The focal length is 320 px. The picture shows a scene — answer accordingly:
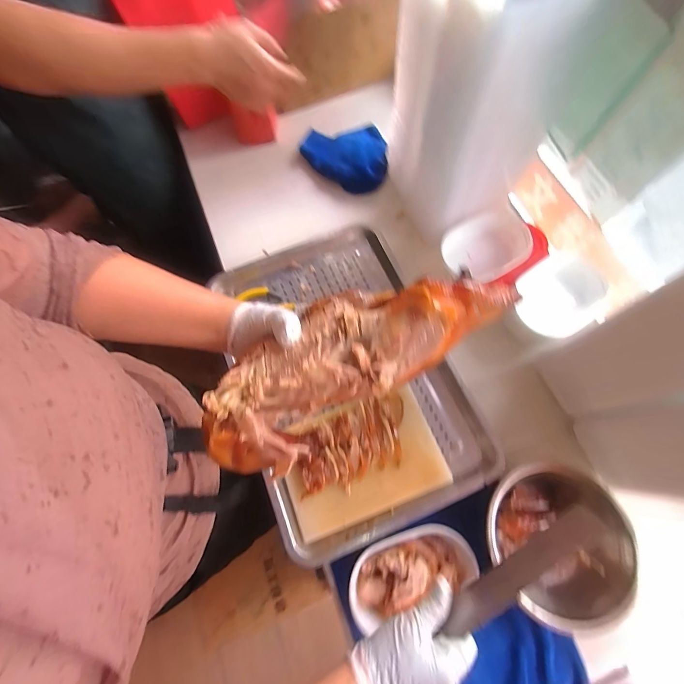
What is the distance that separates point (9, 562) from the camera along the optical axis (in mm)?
146

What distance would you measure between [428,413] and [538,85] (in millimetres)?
468

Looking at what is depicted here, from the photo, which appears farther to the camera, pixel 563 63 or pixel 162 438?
pixel 563 63

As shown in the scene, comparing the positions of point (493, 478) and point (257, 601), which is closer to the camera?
point (493, 478)

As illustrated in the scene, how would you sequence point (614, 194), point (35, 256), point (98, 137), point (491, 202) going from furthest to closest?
point (98, 137), point (491, 202), point (614, 194), point (35, 256)

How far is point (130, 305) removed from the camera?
32.0 centimetres

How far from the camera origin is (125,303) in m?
0.318

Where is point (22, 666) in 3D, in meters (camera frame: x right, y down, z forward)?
(-0.150, 0.153, 0.152)

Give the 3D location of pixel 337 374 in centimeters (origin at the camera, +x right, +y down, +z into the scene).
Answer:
(-0.3, 2.7, 26.6)

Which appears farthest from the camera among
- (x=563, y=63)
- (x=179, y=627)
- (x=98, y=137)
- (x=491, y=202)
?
(x=179, y=627)

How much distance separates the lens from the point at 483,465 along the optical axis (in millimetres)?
479

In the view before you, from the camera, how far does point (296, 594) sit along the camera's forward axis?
1106mm

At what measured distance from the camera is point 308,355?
267 mm

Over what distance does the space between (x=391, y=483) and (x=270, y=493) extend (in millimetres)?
175

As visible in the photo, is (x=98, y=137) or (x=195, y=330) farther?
(x=98, y=137)

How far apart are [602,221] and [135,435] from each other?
687mm

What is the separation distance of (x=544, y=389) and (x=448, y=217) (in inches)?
13.71

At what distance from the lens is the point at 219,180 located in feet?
2.445

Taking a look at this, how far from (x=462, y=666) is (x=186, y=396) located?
0.436 metres

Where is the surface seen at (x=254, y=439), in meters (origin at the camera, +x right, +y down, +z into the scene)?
(-0.073, 0.082, 0.272)

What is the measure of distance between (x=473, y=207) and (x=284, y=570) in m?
1.266

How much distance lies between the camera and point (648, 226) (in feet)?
1.544

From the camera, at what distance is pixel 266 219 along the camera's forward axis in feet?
2.400
